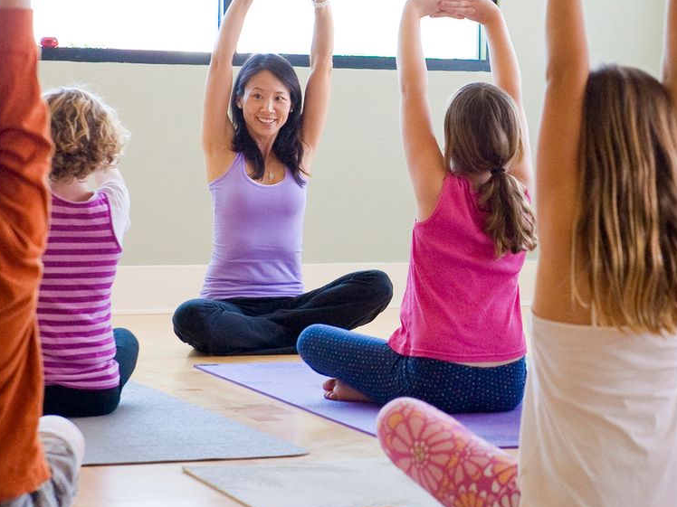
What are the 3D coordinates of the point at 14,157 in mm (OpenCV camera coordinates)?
(-383, -114, 1881)

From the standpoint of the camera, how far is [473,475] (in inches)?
82.8

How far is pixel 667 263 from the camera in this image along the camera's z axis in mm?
1924

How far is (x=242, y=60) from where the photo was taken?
19.9ft

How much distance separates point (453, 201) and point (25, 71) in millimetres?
1500

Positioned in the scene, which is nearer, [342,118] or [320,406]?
[320,406]

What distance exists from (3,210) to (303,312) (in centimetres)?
284

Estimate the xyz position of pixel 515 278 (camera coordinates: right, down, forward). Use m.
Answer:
(0.39, 0.06, 3.44)

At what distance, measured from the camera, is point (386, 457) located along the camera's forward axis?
3026mm

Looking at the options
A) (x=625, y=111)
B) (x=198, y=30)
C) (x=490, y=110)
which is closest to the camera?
(x=625, y=111)

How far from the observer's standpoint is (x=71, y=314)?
325 cm

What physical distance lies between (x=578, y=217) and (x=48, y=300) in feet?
5.13

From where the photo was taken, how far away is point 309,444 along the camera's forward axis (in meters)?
3.14

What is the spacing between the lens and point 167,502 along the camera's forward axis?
8.43 feet

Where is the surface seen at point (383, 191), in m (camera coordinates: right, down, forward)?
(0.18, -0.25, 6.26)

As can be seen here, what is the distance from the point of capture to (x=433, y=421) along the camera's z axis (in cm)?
215

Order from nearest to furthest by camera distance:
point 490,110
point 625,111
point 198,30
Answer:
point 625,111 → point 490,110 → point 198,30

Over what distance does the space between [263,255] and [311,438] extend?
152 cm

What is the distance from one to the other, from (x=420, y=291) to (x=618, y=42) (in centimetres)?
345

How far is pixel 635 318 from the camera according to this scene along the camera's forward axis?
6.27 ft

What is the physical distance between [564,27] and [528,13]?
4.58 meters

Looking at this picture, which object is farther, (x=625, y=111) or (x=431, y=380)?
(x=431, y=380)

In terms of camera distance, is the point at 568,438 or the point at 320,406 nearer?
the point at 568,438
